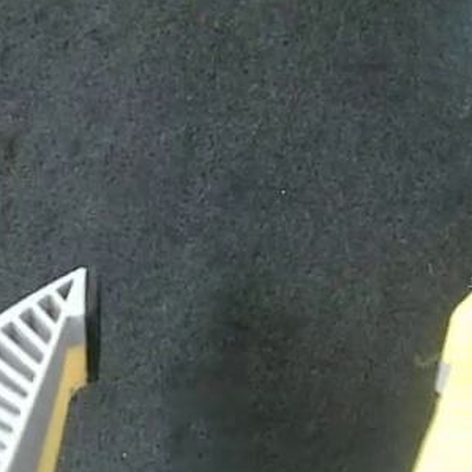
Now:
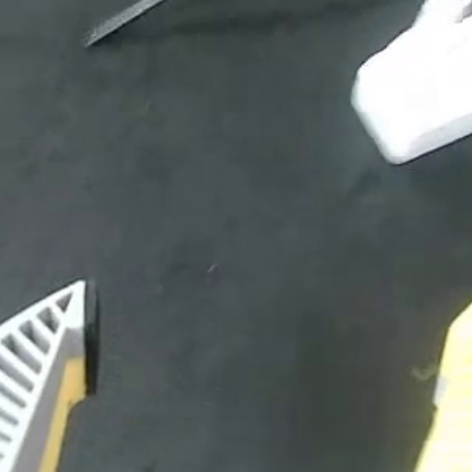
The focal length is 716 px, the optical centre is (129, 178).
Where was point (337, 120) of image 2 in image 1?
[466, 27]
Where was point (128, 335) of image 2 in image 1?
[166, 263]
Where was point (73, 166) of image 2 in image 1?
[118, 47]
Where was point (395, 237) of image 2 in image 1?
out of view
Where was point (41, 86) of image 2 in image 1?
out of view
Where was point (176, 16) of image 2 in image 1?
out of view
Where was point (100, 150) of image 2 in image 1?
[154, 31]
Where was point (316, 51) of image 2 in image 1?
out of view
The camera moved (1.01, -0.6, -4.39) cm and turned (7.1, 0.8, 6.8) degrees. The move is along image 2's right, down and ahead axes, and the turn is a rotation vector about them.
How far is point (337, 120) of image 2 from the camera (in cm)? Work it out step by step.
Match in image 1: (466, 27)
Lens distortion: small
With the camera's turn undone = (466, 27) rotated by (-7.1, -0.8, -6.8) degrees = (432, 81)
Parallax in x = 432 − 337 = 95 px
Pixels from centre = 432 − 129 = 303 px
Depth = (focal length × move right − pixels from centre × move ahead) / parallax = (716 × 1.01 − 303 × (-4.39)) / 95 = (723.16 − (-1330.17)) / 95 = 2053.33 / 95 = 21.6 cm
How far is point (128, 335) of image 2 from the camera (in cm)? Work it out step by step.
Match in image 1: (166, 263)
Lens distortion: small
With the camera's turn undone = (166, 263) rotated by (-7.1, -0.8, -6.8) degrees = (172, 350)
Parallax in x = 172 − 128 = 44 px
Pixels from centre = 172 − 129 = 43 px
Depth = (focal length × move right − pixels from centre × move ahead) / parallax = (716 × 1.01 − 43 × (-4.39)) / 44 = (723.16 − (-188.77)) / 44 = 911.93 / 44 = 20.7 cm
